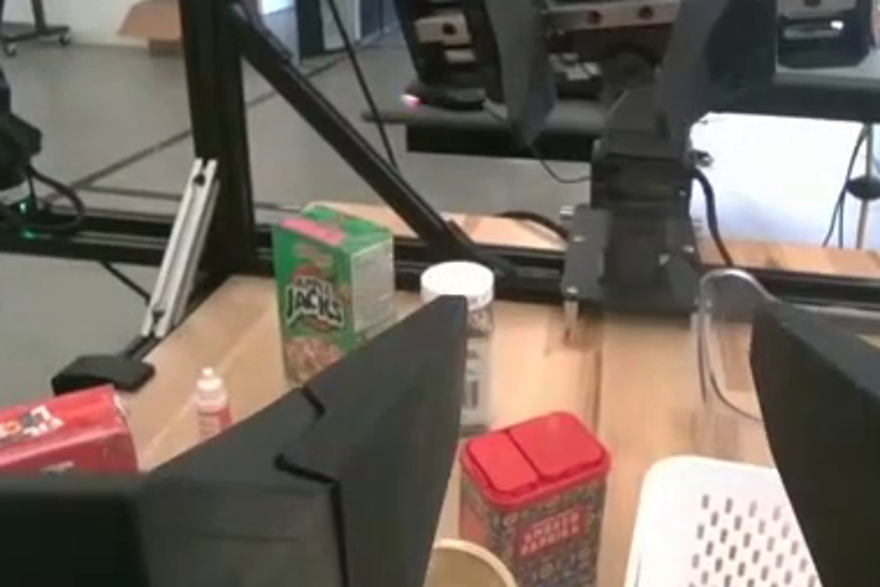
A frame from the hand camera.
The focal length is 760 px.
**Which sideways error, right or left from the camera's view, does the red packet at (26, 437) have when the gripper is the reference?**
left

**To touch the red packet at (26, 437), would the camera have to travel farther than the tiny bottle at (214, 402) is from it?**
no

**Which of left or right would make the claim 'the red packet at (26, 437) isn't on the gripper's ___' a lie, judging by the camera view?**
left

